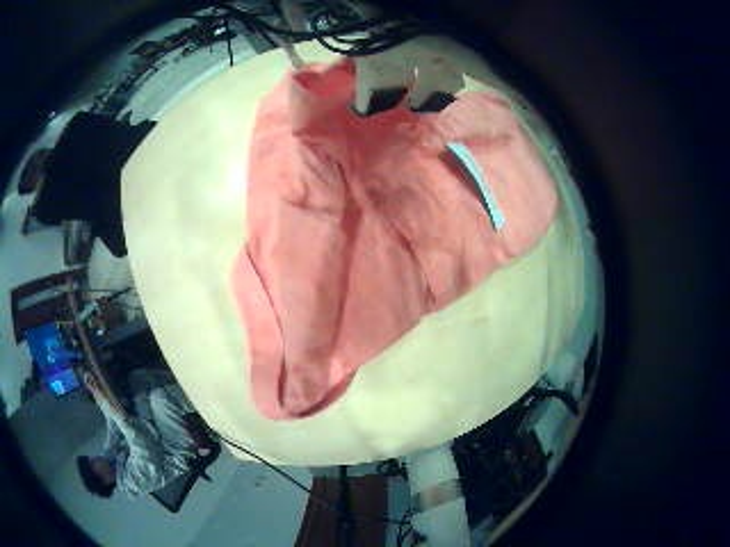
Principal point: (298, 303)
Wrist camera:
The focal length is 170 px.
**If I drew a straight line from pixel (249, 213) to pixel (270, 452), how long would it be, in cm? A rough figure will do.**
41 cm

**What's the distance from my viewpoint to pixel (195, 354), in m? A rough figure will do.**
0.24 m

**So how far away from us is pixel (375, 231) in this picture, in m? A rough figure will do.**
0.11 m

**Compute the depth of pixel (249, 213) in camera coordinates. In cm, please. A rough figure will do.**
16 cm

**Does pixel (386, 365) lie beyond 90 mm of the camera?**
yes

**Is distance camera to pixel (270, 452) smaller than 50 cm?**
yes

